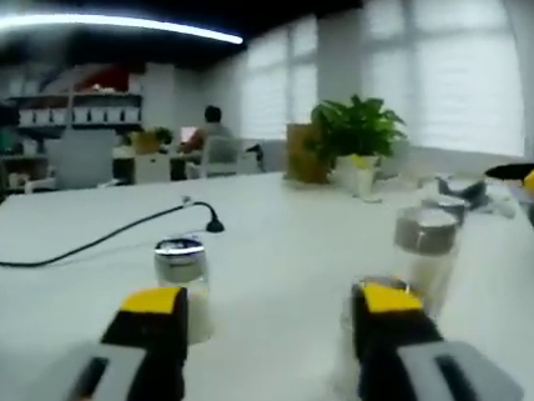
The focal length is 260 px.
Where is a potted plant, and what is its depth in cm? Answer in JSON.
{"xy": [357, 133], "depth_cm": 92.4}
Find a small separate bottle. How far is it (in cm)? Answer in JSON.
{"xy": [180, 257], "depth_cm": 18.8}
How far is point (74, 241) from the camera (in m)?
0.362
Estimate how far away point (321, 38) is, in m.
3.008
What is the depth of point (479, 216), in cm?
56.0
